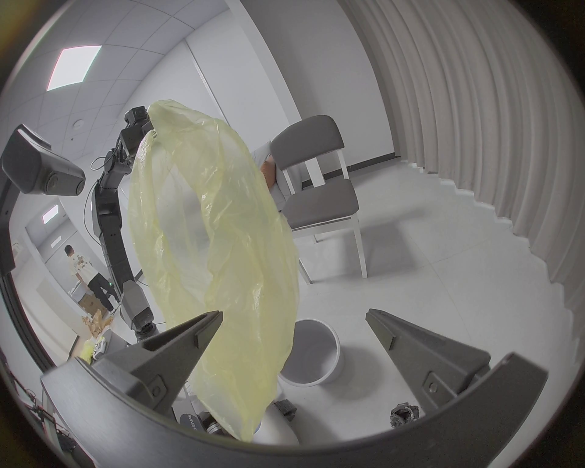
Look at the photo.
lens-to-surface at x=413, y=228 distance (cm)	86.6
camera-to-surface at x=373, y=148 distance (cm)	183.8
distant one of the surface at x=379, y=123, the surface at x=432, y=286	surface at x=379, y=123
